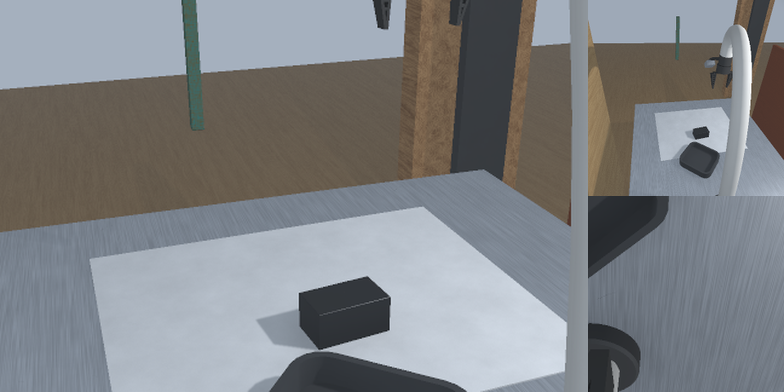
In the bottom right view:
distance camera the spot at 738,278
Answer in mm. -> 483 mm.
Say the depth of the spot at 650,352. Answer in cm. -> 55.9 cm.
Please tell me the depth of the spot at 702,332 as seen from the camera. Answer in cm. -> 53.6 cm.
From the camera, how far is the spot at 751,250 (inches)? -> 18.1 in.
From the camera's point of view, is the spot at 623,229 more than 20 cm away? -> Yes.
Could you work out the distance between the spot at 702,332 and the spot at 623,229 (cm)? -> 15.4 cm.
